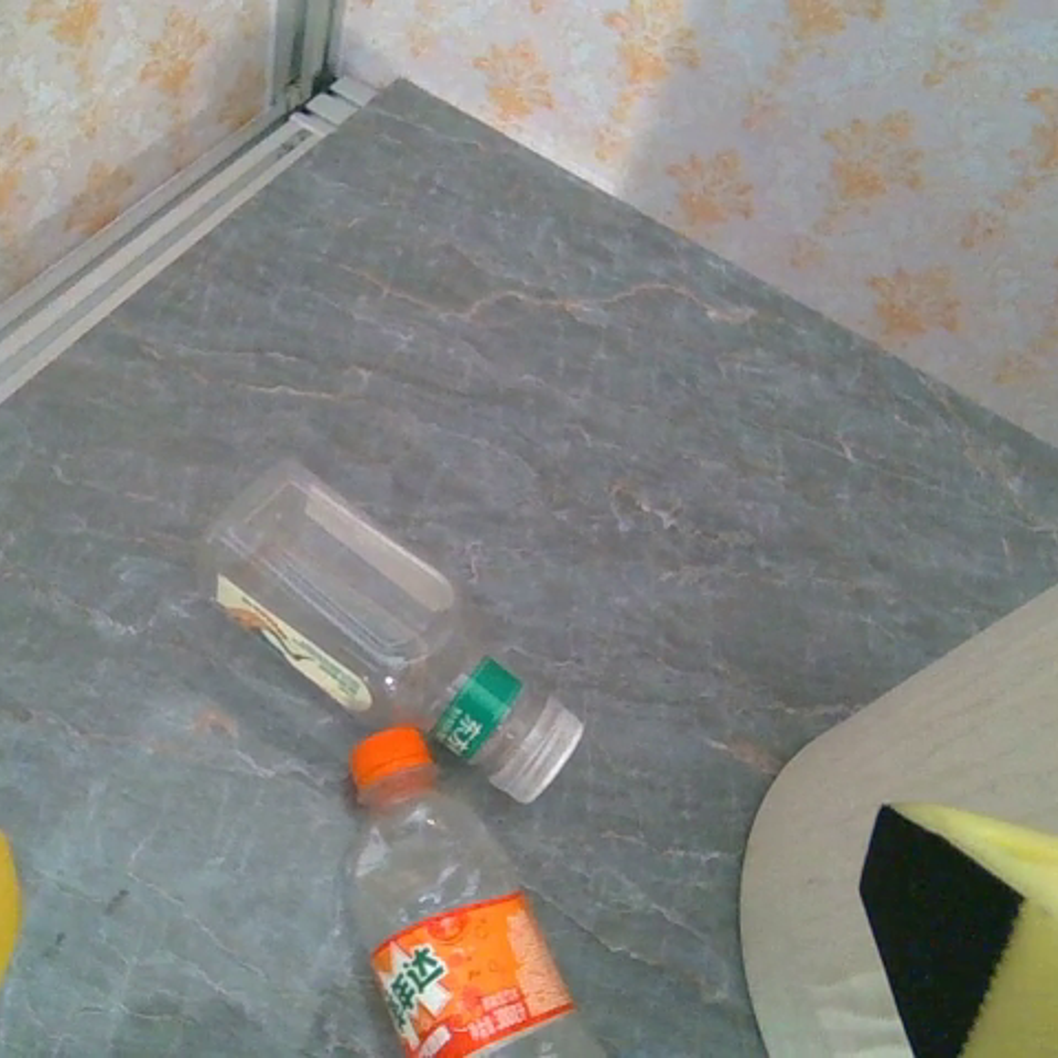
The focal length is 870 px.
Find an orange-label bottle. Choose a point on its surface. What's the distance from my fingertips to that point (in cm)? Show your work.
Where the fingertips would meet: pixel (436, 852), depth: about 9.4 cm
Orange-label bottle: pixel (468, 979), depth: about 27.1 cm
Ahead = object depth - fingertip depth = 27.1 - 9.4 = 17.7 cm
Right of the fingertips: about 1.2 cm
Down from the fingertips: about 10.7 cm
Straight-line distance = sqrt(ahead^2 + right^2 + down^2) = sqrt(17.7^2 + 1.2^2 + 10.7^2) = 20.7 cm
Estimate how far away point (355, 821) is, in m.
0.342
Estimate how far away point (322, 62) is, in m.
0.594
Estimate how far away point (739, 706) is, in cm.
40.2
